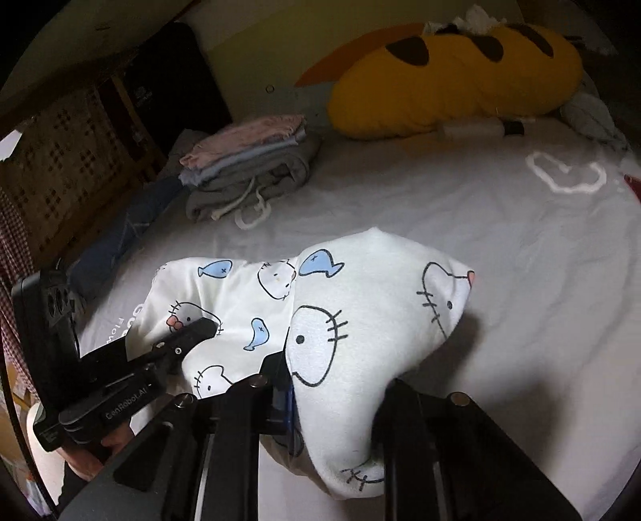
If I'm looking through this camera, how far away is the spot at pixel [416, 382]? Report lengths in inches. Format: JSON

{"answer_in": 4.9}

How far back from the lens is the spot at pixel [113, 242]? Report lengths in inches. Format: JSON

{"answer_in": 23.3}

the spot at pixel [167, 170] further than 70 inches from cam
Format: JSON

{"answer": false}

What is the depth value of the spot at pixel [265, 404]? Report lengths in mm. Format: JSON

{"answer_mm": 81}

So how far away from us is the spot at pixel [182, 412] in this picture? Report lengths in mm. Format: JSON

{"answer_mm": 63}

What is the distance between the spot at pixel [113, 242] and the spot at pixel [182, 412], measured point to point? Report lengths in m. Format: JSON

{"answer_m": 0.833}

